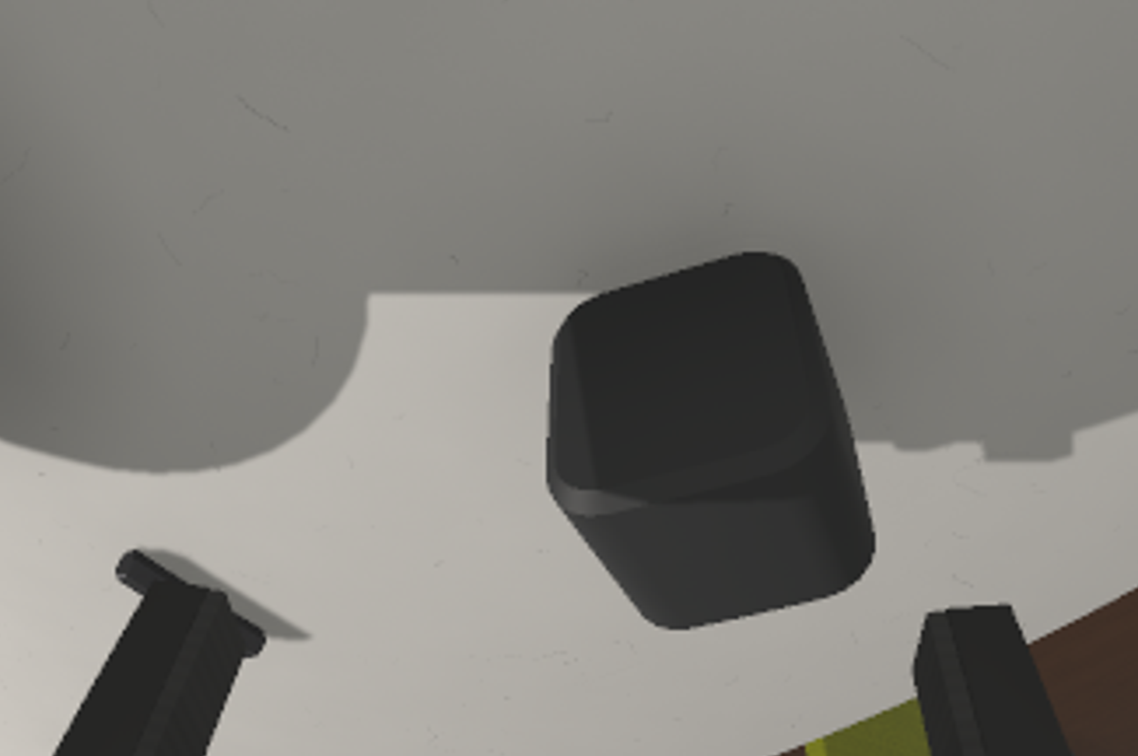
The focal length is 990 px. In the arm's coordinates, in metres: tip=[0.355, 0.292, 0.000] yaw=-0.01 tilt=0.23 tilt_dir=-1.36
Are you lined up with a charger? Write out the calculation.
Charger: at (709, 442)
Where the gripper would land: (577, 221)
Gap right in the image ~ 0.018 m
Gap up in the image ~ -0.008 m
Image right, in the arm's axes = (cos(yaw), sin(yaw)) = (cos(-0.01), sin(-0.01)) = (1.000, -0.010)
Image up, in the arm's axes = (-sin(yaw), cos(yaw)) = (0.010, 1.000)
Move = gap right * image right + gap up * image up = 0.018 * (1.000, -0.010) + (-0.008) * (0.010, 1.000) = (0.018, -0.008) m
New position = tip + move = (0.355, 0.292) + (0.018, -0.008) = (0.373, 0.284) m
Length of the move = sqrt(0.018**2 + (-0.008)**2) = 0.01970 m
Lined up (within 0.02 m)? 0.01970 < 0.02, so yes
